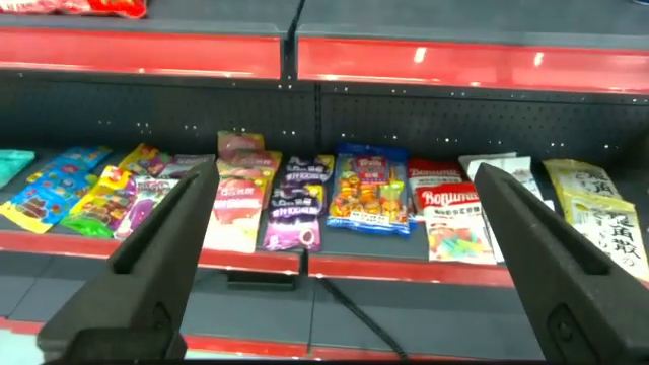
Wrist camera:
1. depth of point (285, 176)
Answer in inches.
roughly 29.1 in
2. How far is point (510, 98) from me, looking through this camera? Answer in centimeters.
roughly 68.2 cm
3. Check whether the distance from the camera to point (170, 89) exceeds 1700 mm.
no
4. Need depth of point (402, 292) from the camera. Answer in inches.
roughly 38.2 in
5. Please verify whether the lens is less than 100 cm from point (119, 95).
yes
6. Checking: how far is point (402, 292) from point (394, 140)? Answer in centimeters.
roughly 46.3 cm
